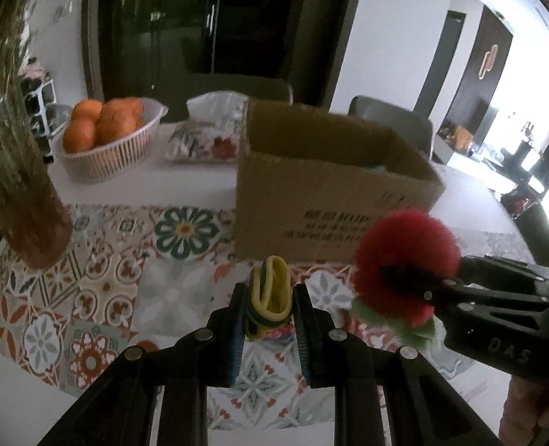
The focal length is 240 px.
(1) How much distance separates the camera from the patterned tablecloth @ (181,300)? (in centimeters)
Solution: Around 24.8 cm.
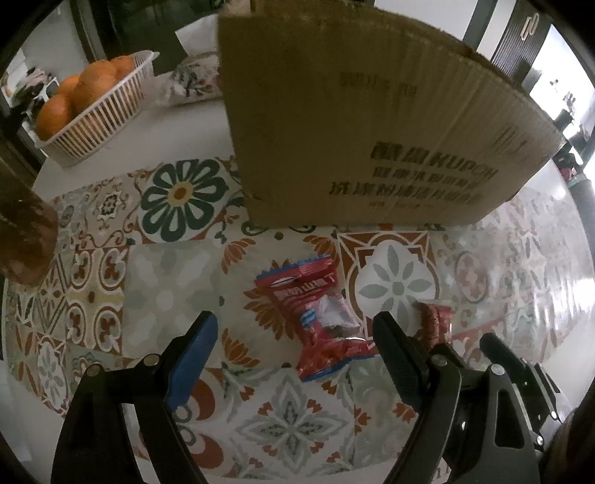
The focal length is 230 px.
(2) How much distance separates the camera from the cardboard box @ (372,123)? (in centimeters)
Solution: Around 8.5 cm.
